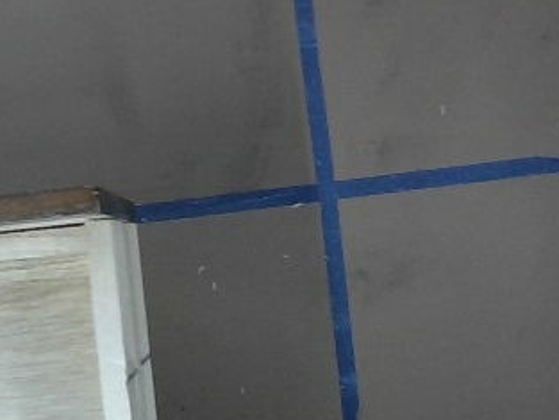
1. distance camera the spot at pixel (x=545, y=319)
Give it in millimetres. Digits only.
453
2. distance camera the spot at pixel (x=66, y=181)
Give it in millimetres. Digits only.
438
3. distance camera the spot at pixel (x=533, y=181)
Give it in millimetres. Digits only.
448
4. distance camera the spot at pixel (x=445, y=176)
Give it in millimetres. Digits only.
446
